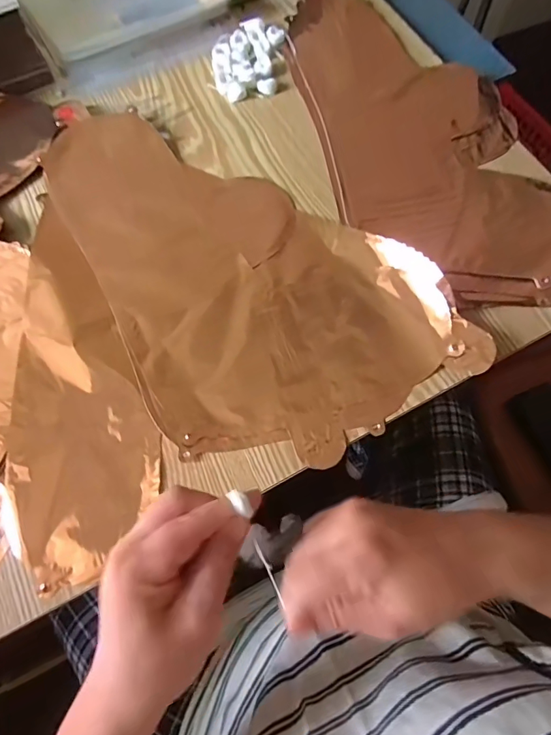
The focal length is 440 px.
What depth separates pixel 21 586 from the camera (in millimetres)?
321

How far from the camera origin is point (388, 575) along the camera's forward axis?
22.6cm

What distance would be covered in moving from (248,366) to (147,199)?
0.208 meters

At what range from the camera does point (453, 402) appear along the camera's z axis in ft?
2.026

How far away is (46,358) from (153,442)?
4.72 inches

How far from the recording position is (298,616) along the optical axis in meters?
0.231

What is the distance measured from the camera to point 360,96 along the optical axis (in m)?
0.482

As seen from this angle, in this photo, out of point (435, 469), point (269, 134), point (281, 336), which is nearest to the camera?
point (281, 336)

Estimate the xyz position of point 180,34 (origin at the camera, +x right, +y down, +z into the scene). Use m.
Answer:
(-0.112, -0.394, 0.522)

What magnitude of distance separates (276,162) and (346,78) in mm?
141

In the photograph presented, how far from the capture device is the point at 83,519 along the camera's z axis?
1.098ft

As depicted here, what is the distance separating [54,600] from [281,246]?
34.1 cm

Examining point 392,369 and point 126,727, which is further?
point 392,369

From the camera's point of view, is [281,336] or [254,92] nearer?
[281,336]

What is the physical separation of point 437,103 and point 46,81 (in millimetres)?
439

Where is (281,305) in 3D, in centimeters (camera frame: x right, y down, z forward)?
(0.5, -5.6, 39.8)

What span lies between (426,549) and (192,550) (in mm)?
123

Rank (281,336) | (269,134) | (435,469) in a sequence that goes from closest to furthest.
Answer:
1. (281,336)
2. (269,134)
3. (435,469)

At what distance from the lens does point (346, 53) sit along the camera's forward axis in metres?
0.510

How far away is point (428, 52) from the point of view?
0.518 meters

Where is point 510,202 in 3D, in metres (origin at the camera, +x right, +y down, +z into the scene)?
(0.248, -0.173, 0.465)

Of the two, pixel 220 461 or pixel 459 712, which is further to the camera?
pixel 220 461

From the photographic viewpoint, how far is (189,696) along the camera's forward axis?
17.39 inches
